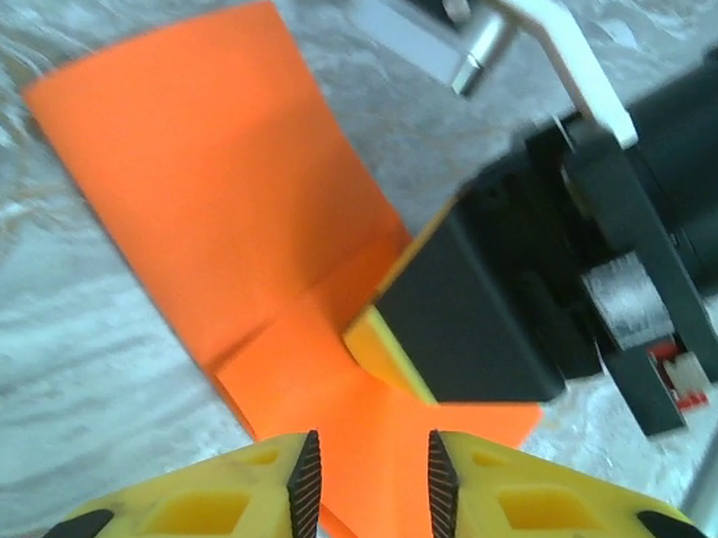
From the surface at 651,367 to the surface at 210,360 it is 12.0 centimeters.
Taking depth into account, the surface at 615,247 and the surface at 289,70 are 14.4 centimeters apart.
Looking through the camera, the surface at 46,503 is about 13.5 centimeters away.
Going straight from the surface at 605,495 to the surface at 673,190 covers 7.8 centimeters.
